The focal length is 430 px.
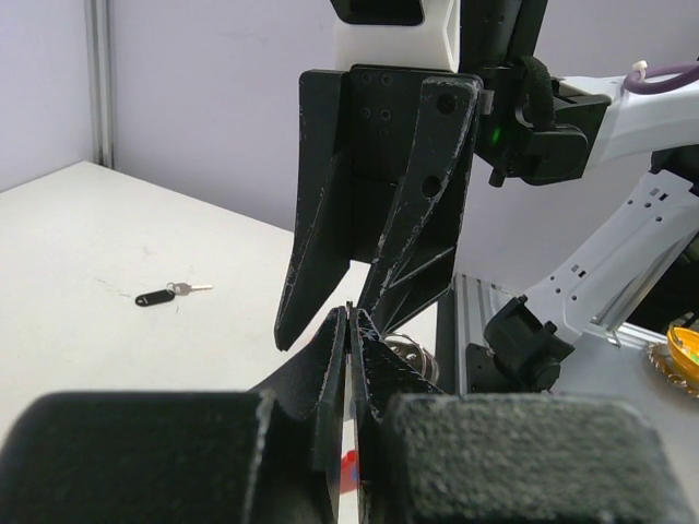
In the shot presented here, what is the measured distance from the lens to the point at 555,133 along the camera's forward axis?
258mm

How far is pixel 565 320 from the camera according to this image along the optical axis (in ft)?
1.500

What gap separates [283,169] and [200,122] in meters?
0.170

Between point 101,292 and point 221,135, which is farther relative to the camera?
point 221,135

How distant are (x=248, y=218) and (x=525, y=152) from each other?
23.54 inches

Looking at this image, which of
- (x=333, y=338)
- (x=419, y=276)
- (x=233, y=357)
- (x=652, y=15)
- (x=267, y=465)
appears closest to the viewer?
(x=267, y=465)

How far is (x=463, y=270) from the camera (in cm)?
82.2

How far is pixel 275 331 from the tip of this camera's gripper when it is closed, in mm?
44

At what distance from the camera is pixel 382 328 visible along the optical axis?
0.607 ft

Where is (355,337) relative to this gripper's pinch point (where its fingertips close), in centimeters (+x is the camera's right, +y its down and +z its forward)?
(0.3, 0.1, -3.5)

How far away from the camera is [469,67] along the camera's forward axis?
22.8cm

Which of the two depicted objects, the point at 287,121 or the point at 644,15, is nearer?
the point at 644,15

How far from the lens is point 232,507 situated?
3.0 centimetres

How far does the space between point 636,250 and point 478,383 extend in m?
0.246

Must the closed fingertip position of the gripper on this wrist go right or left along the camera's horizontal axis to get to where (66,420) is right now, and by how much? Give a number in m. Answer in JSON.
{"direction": "left", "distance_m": 0.020}

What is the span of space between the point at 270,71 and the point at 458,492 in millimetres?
771

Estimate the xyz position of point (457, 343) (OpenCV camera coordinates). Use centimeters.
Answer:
(16.0, 11.3, 65.1)

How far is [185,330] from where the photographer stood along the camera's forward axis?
0.521 m

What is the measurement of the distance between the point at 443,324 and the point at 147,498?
26.69 inches

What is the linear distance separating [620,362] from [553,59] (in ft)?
1.640

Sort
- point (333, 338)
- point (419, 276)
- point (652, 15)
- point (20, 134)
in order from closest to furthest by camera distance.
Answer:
point (333, 338)
point (419, 276)
point (652, 15)
point (20, 134)

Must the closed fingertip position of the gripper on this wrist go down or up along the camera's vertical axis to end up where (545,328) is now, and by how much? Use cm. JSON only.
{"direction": "down", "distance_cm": 4.7}

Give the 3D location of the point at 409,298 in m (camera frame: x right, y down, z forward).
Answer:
(0.027, 0.014, 0.203)

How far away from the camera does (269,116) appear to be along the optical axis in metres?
0.743

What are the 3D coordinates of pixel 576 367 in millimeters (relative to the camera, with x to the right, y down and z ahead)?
(354, 155, 670)

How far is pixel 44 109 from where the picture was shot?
676 mm

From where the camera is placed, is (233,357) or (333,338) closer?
(333,338)
